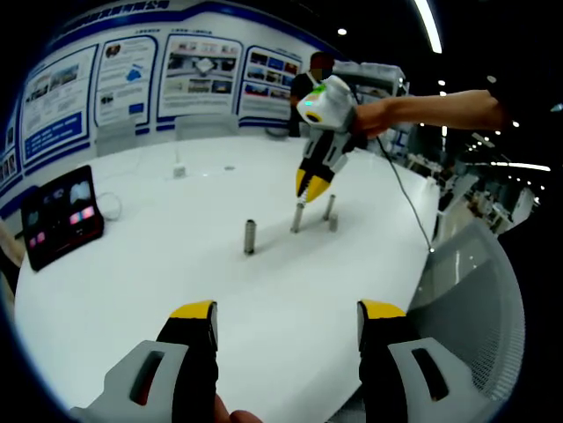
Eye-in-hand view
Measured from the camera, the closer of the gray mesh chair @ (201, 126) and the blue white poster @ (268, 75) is the gray mesh chair.
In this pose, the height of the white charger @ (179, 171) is 4.0 cm.
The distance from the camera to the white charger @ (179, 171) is 43.9 cm.
